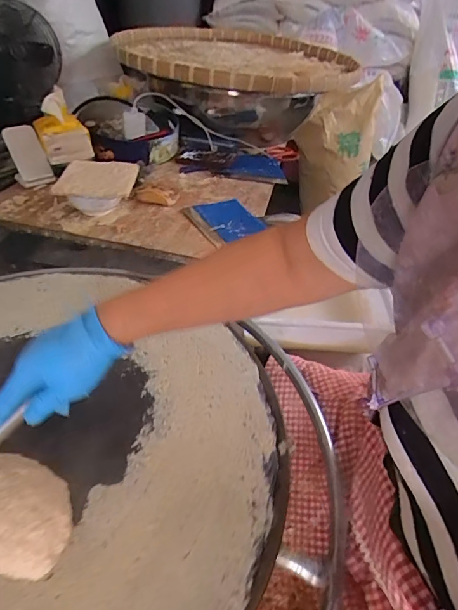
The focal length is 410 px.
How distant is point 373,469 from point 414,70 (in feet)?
6.415

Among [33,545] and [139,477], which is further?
[139,477]

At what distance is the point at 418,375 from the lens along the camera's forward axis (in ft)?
0.897

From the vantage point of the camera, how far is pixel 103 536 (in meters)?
0.385

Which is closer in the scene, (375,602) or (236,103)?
(375,602)

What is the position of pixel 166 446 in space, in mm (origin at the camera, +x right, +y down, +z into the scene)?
(-70, 160, 459)

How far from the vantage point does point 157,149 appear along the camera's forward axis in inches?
40.50

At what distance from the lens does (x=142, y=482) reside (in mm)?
426

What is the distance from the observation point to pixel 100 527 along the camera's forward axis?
391mm

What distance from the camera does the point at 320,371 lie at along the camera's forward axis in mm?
668

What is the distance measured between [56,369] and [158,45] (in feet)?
3.966

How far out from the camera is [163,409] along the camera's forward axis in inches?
19.41

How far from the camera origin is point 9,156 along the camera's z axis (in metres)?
0.973

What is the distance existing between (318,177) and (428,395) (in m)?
1.570

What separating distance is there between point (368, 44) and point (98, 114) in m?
1.186

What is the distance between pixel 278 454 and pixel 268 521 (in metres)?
0.074

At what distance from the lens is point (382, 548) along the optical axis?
0.390 metres

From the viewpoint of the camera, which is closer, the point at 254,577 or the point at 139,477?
the point at 254,577

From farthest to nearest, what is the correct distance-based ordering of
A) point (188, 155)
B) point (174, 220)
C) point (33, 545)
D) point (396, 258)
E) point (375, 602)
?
point (188, 155)
point (174, 220)
point (375, 602)
point (33, 545)
point (396, 258)

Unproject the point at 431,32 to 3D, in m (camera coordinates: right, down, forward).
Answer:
(0.871, -1.171, 1.750)

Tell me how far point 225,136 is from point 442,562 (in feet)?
3.560

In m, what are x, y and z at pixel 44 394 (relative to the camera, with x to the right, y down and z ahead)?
(-0.174, 0.084, 0.384)

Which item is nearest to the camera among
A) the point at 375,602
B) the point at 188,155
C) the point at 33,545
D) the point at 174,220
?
the point at 33,545
